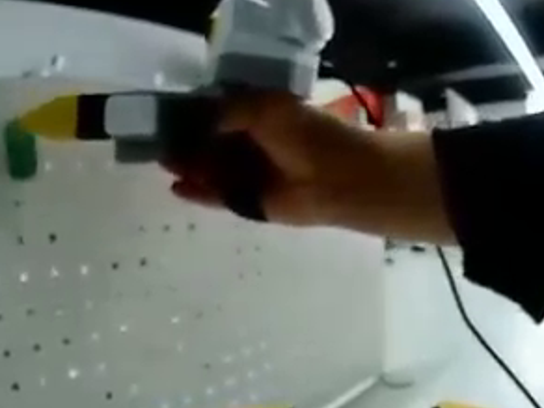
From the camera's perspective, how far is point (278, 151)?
21.9cm

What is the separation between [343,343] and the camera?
0.490 metres

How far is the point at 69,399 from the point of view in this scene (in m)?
0.254

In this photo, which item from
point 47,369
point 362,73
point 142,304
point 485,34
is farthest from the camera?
point 362,73

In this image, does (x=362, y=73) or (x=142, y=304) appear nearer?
(x=142, y=304)

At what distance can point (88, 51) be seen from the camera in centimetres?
237.3

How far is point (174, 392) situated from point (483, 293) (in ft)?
3.097

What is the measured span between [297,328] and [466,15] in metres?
3.871

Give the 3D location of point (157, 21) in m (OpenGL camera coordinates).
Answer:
(-0.929, 1.369, -2.722)

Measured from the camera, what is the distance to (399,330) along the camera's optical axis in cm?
76.0

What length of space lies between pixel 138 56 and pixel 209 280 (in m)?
2.691

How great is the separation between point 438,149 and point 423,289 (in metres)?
1.010

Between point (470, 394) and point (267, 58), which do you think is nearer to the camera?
point (267, 58)

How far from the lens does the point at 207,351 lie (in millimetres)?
349

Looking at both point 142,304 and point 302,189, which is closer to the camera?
point 302,189

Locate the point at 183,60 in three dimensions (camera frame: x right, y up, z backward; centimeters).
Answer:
(-71.5, 108.7, -287.0)

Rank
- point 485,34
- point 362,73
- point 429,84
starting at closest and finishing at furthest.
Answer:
point 485,34 < point 362,73 < point 429,84

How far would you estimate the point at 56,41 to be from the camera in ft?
7.293

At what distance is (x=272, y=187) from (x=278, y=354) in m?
0.246

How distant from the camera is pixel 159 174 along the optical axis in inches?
12.86

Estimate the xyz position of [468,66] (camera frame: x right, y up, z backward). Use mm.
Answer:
(2354, 1761, -4274)

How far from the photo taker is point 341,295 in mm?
491

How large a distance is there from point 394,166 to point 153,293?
22.2cm
